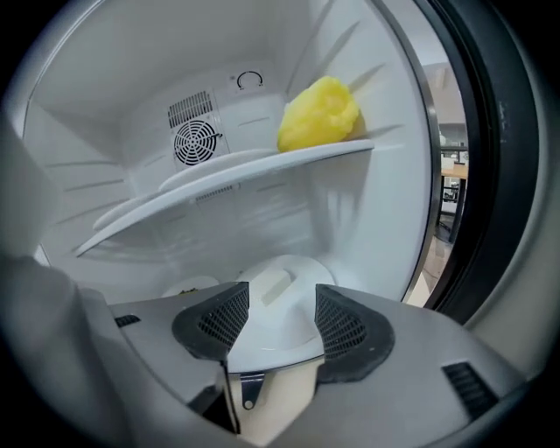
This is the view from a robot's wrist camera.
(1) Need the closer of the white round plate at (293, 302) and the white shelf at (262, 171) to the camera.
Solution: white shelf
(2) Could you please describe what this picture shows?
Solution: A wide-angle view from a gripper reaching into a white, fridge-like compartment, with a lumpy yellow object on a shelf and a pale block on a white plate below.
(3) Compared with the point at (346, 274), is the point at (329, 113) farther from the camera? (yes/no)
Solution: no
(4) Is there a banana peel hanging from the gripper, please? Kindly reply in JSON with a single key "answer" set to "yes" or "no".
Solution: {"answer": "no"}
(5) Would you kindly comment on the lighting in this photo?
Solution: Fairly bright and even, with dark corners.
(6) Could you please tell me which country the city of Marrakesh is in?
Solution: Marrakesh is in Morocco.
